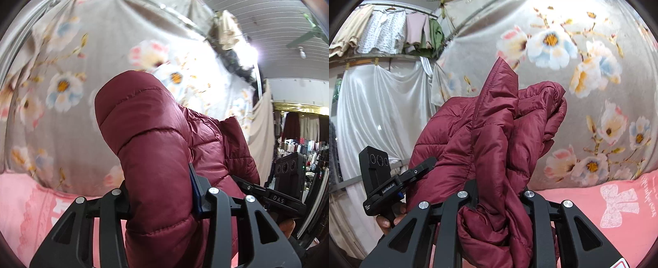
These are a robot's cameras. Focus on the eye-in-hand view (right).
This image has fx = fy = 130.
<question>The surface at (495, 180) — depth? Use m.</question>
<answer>around 0.074 m</answer>
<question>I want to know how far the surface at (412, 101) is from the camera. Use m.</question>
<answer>around 0.757 m</answer>
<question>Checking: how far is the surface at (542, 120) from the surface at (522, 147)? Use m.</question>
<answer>around 0.033 m</answer>
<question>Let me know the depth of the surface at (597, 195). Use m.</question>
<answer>around 0.433 m</answer>
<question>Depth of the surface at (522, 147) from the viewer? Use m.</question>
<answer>around 0.092 m</answer>
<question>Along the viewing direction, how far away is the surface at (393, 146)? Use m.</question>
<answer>around 0.656 m</answer>
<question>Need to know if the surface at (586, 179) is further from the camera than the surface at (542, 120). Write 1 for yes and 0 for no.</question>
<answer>1</answer>
